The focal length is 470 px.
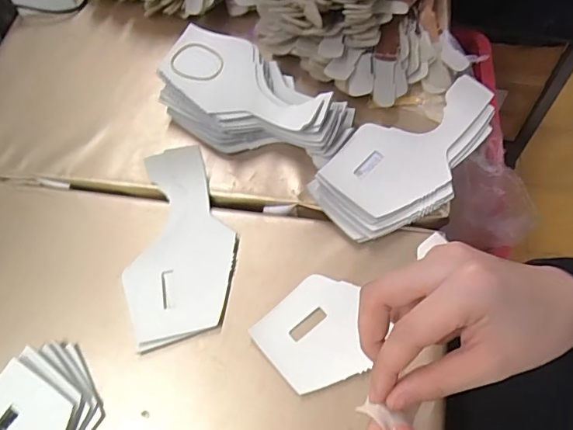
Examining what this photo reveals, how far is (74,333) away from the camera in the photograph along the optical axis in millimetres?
406

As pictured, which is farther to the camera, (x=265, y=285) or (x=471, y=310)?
(x=265, y=285)

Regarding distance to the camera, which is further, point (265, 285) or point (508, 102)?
point (508, 102)

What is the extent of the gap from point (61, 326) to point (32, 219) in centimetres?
12.0

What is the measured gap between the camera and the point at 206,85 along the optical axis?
468 mm

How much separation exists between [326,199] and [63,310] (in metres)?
0.255

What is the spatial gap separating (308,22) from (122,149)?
0.754 ft

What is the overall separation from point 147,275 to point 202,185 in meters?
0.099

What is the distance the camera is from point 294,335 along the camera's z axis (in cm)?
39.1

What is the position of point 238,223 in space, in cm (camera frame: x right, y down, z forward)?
(-4.5, 0.8, 44.4)

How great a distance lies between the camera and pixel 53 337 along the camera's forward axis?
1.333ft

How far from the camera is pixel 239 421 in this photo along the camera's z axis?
36.3 centimetres

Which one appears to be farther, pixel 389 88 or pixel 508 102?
pixel 508 102

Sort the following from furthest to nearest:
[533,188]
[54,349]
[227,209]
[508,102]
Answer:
[533,188]
[508,102]
[227,209]
[54,349]

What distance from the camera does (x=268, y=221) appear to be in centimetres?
44.6

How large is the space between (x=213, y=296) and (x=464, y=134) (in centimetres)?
28.2

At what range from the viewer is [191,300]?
408 millimetres

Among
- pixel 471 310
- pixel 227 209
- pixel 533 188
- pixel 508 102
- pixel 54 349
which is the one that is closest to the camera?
pixel 471 310

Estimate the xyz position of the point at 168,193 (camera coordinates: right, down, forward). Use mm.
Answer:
(-115, -21, 457)

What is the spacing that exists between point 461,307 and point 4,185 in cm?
44.9

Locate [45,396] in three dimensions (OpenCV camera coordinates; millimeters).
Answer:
(-185, 139, 361)

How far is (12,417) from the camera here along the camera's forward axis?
1.185 feet

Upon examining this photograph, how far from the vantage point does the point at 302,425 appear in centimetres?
35.9
